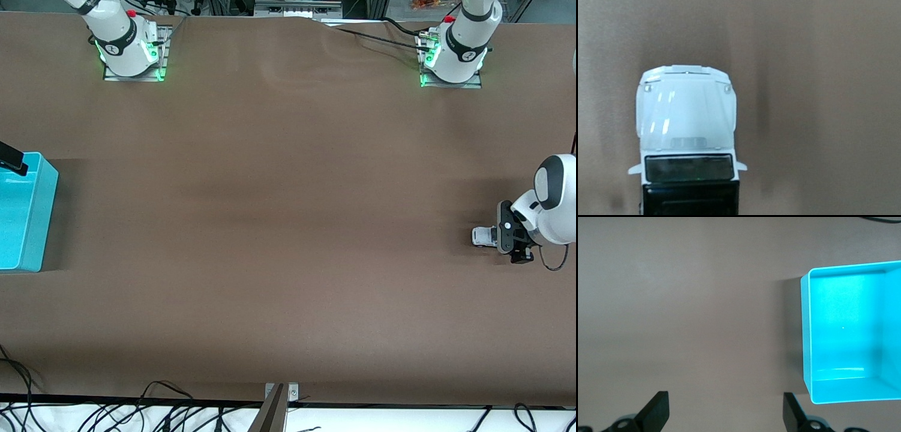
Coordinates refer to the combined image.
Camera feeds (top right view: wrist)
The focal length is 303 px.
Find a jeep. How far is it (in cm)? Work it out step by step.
Location: (686, 178)
Opposite edges: (641, 179), (738, 179)
Apparent span = 738 - 641 = 97 px
Real span ~ 4.2 cm
Depth = focal length * real span / apparent span = 303 * 4.2 / 97 = 13.1 cm
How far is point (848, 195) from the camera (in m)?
0.19
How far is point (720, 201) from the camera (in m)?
0.13
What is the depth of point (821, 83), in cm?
18.0
